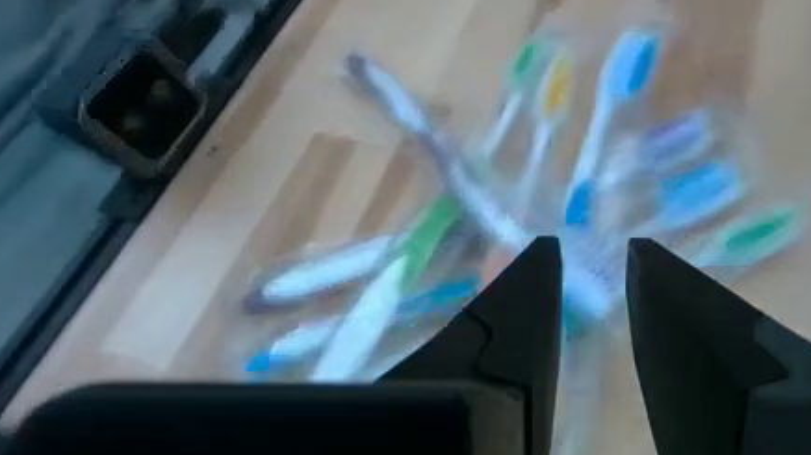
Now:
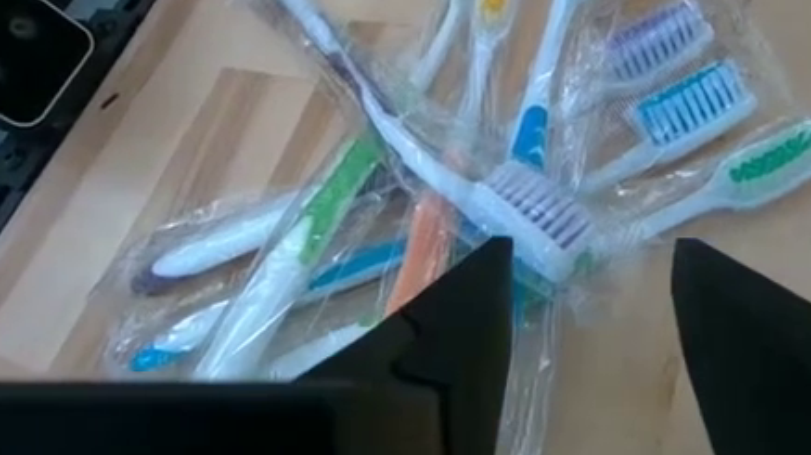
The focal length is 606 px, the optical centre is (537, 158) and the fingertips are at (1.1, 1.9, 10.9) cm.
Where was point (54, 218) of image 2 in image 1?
[168, 245]
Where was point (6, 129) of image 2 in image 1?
[124, 168]
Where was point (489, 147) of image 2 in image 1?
[545, 209]
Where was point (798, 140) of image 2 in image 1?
[774, 220]
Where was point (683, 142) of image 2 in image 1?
[692, 214]
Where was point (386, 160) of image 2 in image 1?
[464, 216]
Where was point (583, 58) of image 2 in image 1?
[620, 148]
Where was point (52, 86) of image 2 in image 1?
[172, 136]
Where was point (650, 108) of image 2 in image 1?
[668, 188]
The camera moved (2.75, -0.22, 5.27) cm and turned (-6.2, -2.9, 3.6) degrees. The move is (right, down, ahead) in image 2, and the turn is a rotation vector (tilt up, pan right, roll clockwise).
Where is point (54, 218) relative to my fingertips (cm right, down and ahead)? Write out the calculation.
Same point in image 1: (168, 245)
Lens distortion: small
With the camera's turn undone = (168, 245) rotated by (6.2, 2.9, -3.6) degrees = (217, 198)
Shift in x = 217 - 54 = 163 px
Pixels from centre = 217 - 537 = -320 px
Depth = (focal length · move right - pixels from centre · move ahead) / shift = (606 · 2.75 - (-320) · 5.27) / 163 = (1666.5 - (-1686.4)) / 163 = 3352.9 / 163 = 20.6 cm
Right of the camera ≈ -16.6 cm
Down from the camera ≈ 2.1 cm
From the fingertips = (right, down, depth) - fingertips = (-16.6, 2.1, 20.6) - (1.1, 1.9, 10.9) = (-17.7, 0.2, 9.7) cm
Would closing now pinch that exact spot? no
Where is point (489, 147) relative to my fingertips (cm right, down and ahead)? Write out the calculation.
Same point in image 1: (545, 209)
Lens distortion: small
With the camera's turn undone = (545, 209) rotated by (6.2, 2.9, -3.6) degrees = (577, 142)
Shift in x = 577 - 489 = 88 px
Pixels from centre = 577 - 537 = 40 px
Depth = (focal length · move right - pixels from centre · move ahead) / shift = (606 · 2.75 - 40 · 5.27) / 88 = (1666.5 - 210.8) / 88 = 1455.7 / 88 = 16.5 cm
Right of the camera = (x - centre x) · depth / focal length = (489 - 537) · 16.5 / 606 = -1.3 cm
Down from the camera = (y - centre y) · depth / focal length = (147 - 158) · 16.5 / 606 = -0.3 cm
From the fingertips = (right, down, depth) - fingertips = (-1.3, -0.3, 16.5) - (1.1, 1.9, 10.9) = (-2.4, -2.2, 5.6) cm
Would closing now pinch that exact spot? no
